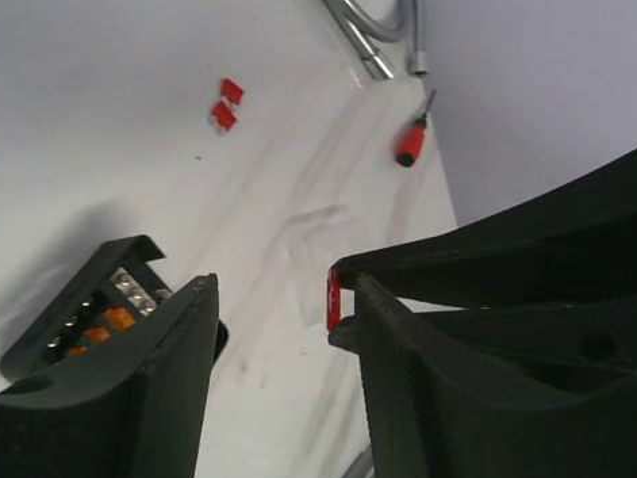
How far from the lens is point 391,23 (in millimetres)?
595

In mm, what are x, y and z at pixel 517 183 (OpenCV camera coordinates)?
(249, -70, 678)

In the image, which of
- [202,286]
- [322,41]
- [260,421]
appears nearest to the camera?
[202,286]

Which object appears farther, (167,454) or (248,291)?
(248,291)

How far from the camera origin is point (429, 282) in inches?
7.68

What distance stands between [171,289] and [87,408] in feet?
0.866

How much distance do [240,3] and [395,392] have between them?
14.74 inches

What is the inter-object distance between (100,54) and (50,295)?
13.9cm

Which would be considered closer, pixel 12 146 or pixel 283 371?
pixel 12 146

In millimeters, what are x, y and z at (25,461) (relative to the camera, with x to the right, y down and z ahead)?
(-30, 22, 52)

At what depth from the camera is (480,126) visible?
673 millimetres

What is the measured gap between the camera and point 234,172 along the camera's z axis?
37.2cm

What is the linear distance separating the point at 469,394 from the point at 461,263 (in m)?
0.117

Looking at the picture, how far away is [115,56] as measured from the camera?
0.982ft

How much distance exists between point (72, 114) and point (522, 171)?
1.813ft

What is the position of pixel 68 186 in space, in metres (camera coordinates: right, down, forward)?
(-0.132, -0.028, 0.270)

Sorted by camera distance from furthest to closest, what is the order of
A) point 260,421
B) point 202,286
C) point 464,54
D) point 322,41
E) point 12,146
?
point 464,54, point 322,41, point 260,421, point 12,146, point 202,286

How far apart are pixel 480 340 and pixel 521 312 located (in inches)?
0.58

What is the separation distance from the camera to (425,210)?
0.617 metres

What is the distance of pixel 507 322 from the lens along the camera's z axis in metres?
0.161

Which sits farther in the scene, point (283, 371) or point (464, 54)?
point (464, 54)

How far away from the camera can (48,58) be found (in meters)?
0.266

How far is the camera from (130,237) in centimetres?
27.0
